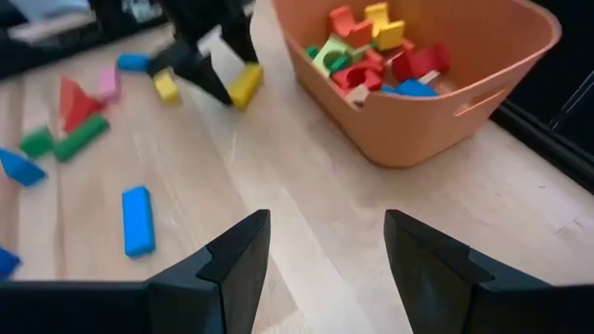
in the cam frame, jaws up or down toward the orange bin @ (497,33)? up
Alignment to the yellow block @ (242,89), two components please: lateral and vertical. 8.5 cm to the left / 1.3 cm up
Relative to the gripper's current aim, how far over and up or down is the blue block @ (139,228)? 17.2 cm to the left / 10.8 cm down
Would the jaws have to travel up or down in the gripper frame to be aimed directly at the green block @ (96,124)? down
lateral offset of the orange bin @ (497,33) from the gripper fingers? 19.4 cm to the right
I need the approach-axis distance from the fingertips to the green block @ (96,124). 29.7 cm
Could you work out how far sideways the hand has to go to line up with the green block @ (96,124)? 28.2 cm to the left
